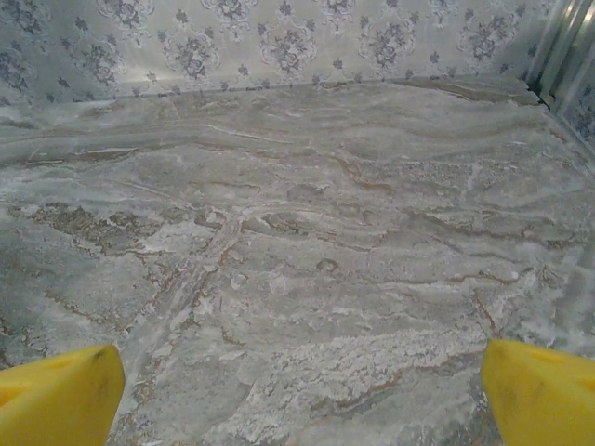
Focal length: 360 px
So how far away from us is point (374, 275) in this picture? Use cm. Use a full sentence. Point (374, 275) sits 24.7 centimeters from the camera.
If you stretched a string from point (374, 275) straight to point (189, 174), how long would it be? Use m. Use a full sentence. A straight line from point (374, 275) to point (189, 174) would be 0.194 meters long.
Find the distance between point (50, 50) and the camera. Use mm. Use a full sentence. The camera is separated from point (50, 50) by 428 millimeters.
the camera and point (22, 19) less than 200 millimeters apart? No.
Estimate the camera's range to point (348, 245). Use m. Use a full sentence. The z-distance from the camera to point (348, 245) is 0.266 meters.
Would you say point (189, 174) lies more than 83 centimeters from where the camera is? No.
